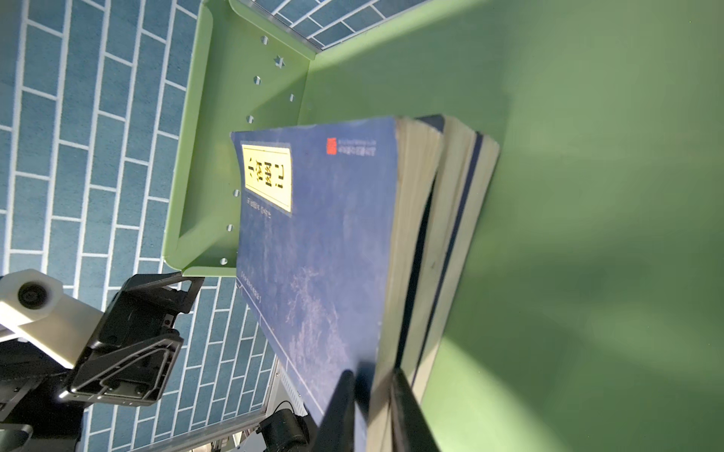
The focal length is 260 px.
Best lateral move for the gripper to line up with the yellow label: left.
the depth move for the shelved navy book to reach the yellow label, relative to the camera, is farther
